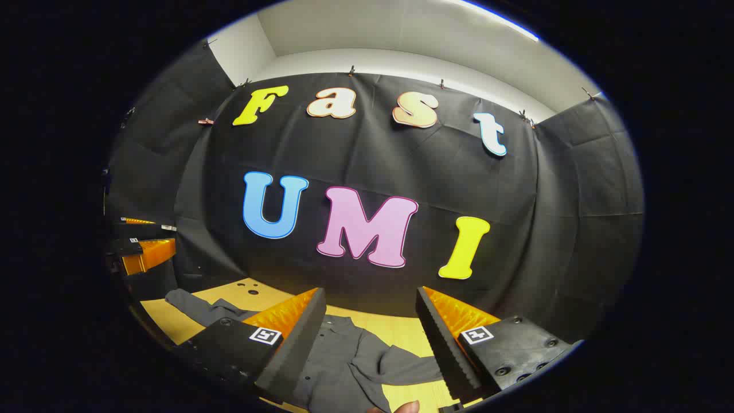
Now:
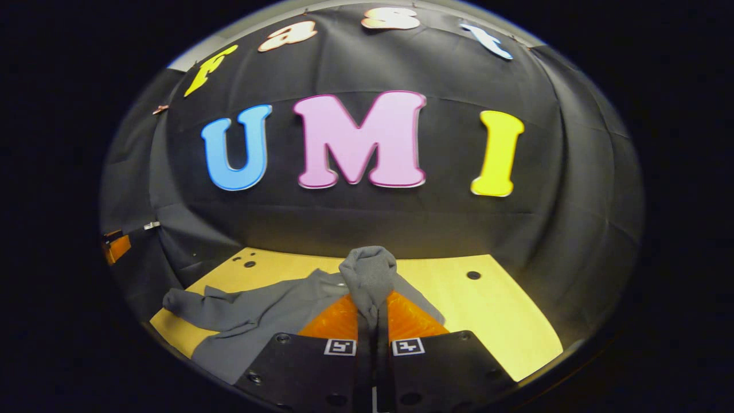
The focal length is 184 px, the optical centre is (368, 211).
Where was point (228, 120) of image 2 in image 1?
[271, 178]
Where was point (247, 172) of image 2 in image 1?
[277, 227]
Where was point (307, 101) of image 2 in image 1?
[337, 189]
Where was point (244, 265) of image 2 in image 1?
[248, 291]
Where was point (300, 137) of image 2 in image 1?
[325, 216]
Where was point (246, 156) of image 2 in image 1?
[280, 215]
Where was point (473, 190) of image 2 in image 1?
[440, 274]
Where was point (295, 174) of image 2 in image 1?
[314, 240]
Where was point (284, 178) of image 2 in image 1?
[305, 241]
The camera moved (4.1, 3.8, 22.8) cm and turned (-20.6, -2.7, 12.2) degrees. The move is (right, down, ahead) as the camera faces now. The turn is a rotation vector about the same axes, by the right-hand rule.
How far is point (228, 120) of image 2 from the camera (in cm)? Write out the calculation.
In image 1: (271, 178)
Lens distortion: too large to triangulate
Depth by eye: about 42.4 cm
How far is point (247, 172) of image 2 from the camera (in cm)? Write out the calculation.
In image 1: (277, 227)
Lens distortion: too large to triangulate
Depth by eye: about 50.3 cm
